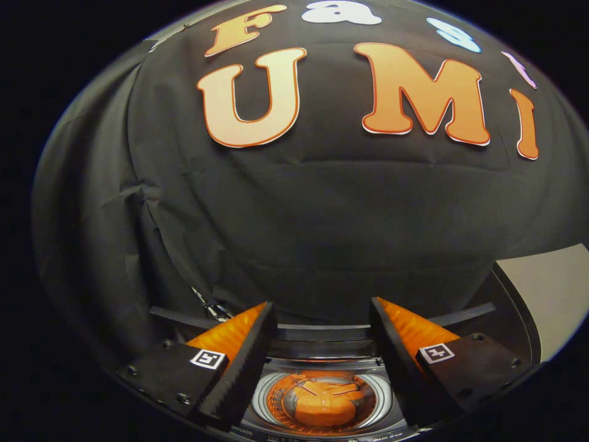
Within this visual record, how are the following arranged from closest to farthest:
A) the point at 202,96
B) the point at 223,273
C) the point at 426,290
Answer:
the point at 202,96
the point at 426,290
the point at 223,273

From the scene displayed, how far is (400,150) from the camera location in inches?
15.28

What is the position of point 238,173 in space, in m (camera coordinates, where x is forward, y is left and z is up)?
(0.517, 0.156, 0.149)

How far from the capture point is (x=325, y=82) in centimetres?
35.2

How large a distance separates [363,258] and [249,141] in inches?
19.29

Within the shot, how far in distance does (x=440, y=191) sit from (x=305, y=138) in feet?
1.24

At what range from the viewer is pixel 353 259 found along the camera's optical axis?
0.56 meters

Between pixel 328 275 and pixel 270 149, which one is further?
pixel 328 275

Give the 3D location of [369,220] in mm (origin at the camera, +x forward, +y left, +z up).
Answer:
(490, -193, 3)

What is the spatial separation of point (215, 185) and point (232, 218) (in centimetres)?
12.8

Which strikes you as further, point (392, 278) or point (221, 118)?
point (392, 278)

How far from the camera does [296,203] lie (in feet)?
1.70

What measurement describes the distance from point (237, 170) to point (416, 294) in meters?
0.76

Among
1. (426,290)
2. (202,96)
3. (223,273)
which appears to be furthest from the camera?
(223,273)

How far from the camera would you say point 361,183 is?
1.480 ft

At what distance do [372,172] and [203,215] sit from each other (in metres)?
0.54

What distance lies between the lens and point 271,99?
0.40 metres

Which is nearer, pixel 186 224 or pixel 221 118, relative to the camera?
pixel 221 118

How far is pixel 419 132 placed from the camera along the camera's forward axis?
0.35 m

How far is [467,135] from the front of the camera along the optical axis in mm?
304

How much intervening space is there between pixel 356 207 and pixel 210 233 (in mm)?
490

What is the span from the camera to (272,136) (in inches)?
17.56

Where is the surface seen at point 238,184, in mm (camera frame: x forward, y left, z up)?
(532, 158, 116)
